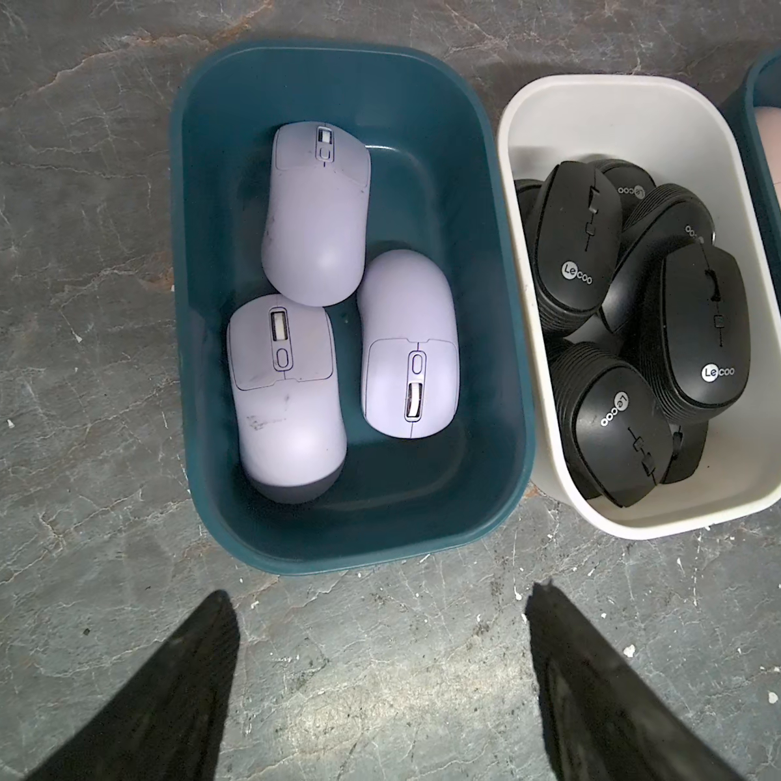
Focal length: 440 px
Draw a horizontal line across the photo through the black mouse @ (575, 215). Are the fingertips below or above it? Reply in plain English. In the photo, the fingertips are below the black mouse @ (575, 215).
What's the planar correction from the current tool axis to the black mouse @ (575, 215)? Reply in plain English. Move the gripper 4.3 in to the right and 2.0 in up.
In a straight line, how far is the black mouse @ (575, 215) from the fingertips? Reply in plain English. My estimate: 9.1 in.
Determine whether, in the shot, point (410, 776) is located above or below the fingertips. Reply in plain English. In the shot, point (410, 776) is below the fingertips.
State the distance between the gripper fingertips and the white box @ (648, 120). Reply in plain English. Close to 13.0 in.
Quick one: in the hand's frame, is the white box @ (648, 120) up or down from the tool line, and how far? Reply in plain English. The up/down offset of the white box @ (648, 120) from the tool axis, in the gripper frame, is 3.8 in up.
